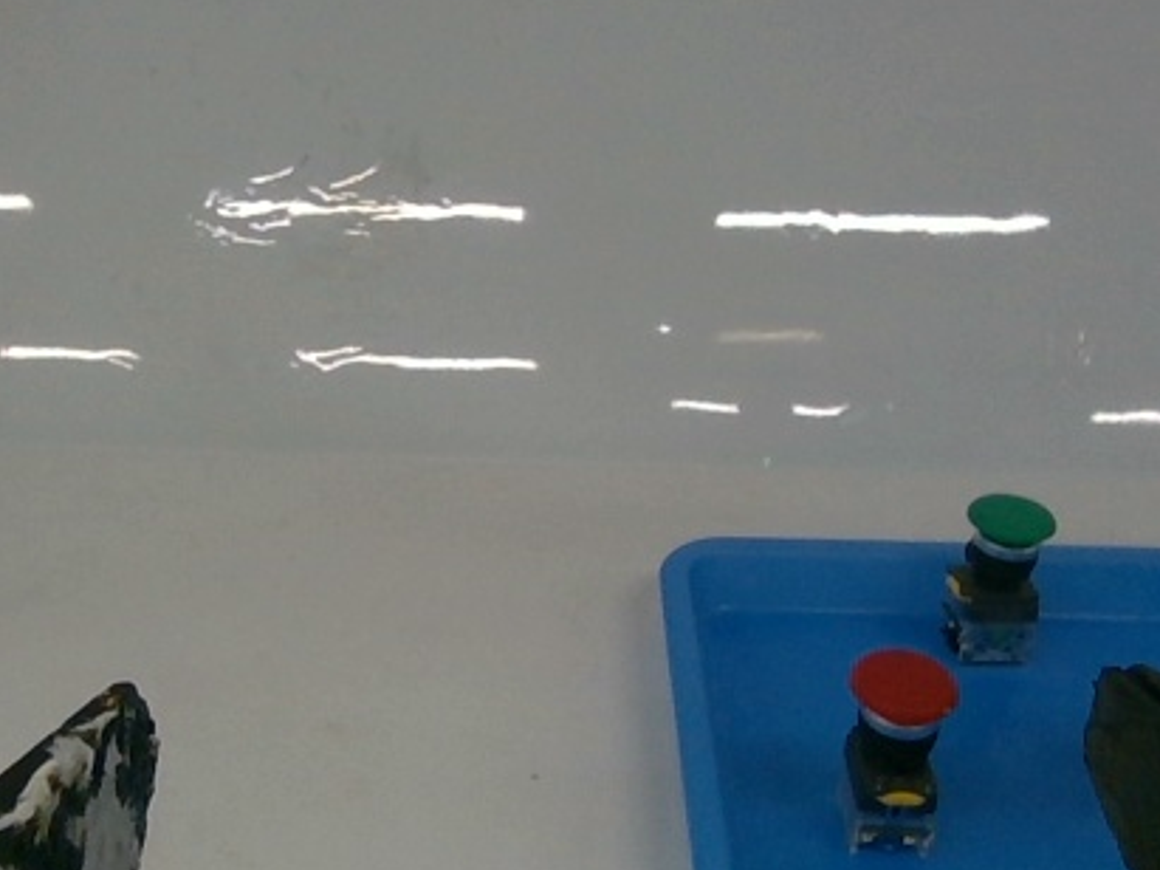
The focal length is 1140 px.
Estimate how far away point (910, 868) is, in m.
0.426
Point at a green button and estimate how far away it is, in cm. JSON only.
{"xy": [1011, 521], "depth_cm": 50.7}
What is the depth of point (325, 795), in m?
0.469
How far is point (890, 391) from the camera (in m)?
0.715
